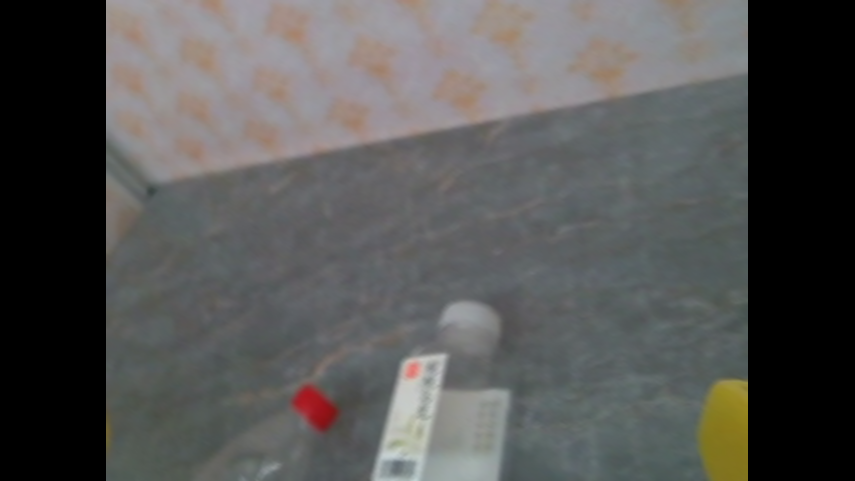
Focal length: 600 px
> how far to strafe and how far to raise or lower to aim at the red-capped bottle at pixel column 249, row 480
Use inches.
3.8 inches left / 10.3 inches down
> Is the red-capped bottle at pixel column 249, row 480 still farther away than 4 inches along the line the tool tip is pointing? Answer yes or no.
yes
